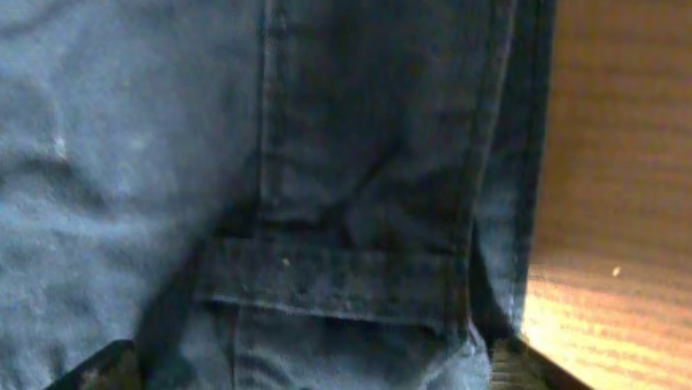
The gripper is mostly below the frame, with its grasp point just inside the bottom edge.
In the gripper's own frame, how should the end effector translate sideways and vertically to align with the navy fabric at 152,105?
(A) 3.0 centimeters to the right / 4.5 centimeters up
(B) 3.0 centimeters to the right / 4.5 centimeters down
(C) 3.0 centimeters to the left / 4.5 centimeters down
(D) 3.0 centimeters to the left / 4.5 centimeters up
(D) 3.0 centimeters to the left / 4.5 centimeters up
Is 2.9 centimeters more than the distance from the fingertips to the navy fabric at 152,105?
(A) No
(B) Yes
(A) No
